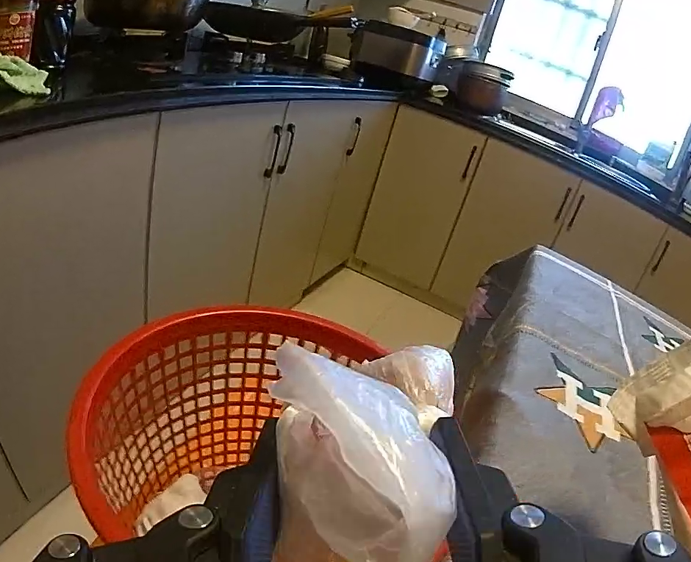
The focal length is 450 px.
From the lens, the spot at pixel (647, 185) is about 1.66 m away.
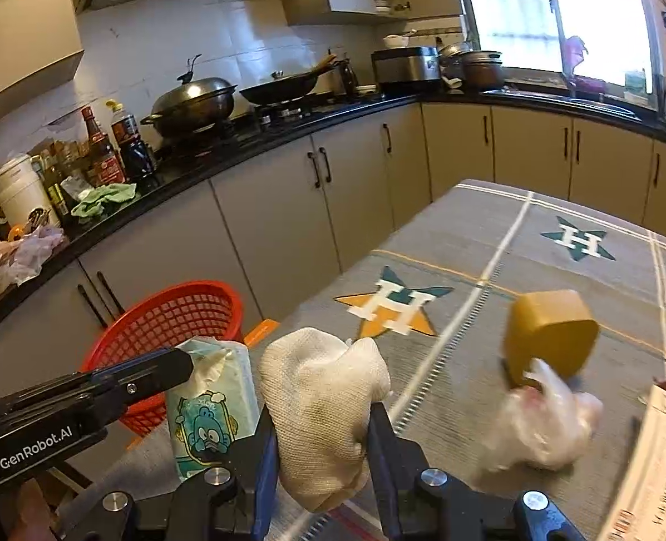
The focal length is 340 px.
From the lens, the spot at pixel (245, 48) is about 1.32 m away.
